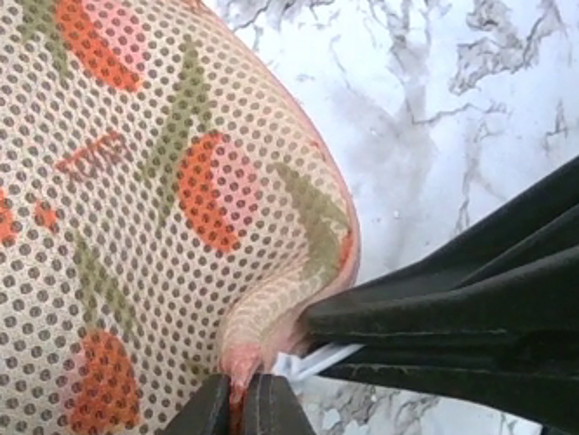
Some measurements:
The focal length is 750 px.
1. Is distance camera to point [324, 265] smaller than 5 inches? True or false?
false
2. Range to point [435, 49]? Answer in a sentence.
In this image, the depth of point [435, 49] is roughly 13.5 inches.
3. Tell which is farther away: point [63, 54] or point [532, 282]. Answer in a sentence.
Of the two, point [63, 54] and point [532, 282], the farther is point [63, 54].
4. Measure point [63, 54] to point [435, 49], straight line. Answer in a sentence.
Point [435, 49] lies at a distance from point [63, 54] of about 8.3 inches.
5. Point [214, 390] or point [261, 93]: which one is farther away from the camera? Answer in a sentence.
Between point [214, 390] and point [261, 93], the greater distance from the camera belongs to point [261, 93].
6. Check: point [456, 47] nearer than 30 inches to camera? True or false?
true
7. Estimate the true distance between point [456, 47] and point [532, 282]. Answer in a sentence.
Point [456, 47] and point [532, 282] are 9.7 inches apart.
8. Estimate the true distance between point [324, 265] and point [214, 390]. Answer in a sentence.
In the real scene, point [324, 265] and point [214, 390] are separated by 2.2 inches, point to point.
